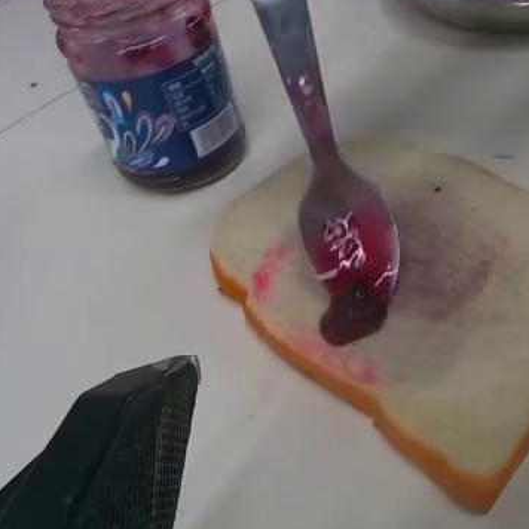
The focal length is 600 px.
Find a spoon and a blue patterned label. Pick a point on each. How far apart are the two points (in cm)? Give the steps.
Spoon: pixel (346, 222), depth ~ 16.6 cm
Blue patterned label: pixel (165, 122), depth ~ 22.5 cm
Gap in the image plane ~ 8.5 cm
Depth gap = 22.5 - 16.6 = 5.9 cm
Total distance = sqrt(gap in the image plane**2 + depth gap**2) = sqrt(8.5**2 + 5.9**2) = 10.3 cm
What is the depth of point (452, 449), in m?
0.15
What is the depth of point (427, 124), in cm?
26.6
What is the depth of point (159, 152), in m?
0.23
